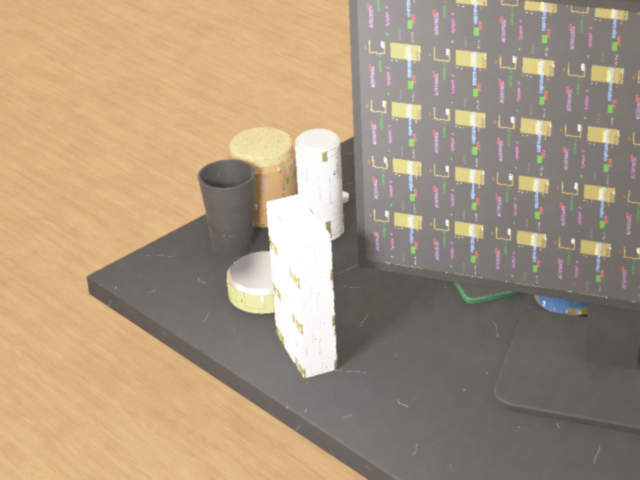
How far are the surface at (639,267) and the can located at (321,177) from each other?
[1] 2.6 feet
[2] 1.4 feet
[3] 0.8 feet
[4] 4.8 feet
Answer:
[2]
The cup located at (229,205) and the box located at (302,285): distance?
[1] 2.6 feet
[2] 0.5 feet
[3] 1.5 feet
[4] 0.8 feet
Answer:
[4]
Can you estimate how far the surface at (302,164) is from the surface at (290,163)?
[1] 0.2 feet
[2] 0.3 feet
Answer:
[1]
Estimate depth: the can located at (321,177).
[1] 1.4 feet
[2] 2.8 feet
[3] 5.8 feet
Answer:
[3]
